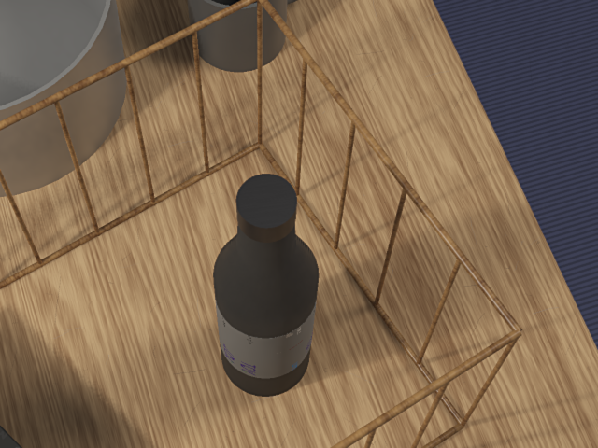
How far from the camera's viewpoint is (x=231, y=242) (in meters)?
0.606

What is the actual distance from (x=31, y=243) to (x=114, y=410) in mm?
124

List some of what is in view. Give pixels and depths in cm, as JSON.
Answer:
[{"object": "bottle", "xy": [265, 291], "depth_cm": 59.3}]

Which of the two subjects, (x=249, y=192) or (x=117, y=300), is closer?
(x=249, y=192)

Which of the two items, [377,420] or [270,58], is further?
[270,58]

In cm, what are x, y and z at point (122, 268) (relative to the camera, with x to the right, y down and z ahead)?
(-12.3, 3.1, 77.4)

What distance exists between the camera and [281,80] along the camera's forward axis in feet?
2.771

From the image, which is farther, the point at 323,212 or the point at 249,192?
the point at 323,212

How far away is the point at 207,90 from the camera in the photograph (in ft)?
2.753

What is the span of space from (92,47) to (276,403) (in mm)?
264

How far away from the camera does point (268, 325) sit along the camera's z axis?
0.614 m

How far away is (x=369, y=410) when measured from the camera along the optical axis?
28.92 inches

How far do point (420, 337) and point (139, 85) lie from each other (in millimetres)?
286

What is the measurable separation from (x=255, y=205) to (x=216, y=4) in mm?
280

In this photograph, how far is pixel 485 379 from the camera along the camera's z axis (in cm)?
74.6

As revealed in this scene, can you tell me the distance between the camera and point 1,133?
718mm

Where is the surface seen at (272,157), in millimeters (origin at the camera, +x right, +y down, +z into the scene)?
(-20, -49, 810)

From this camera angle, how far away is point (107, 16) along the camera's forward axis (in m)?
0.730
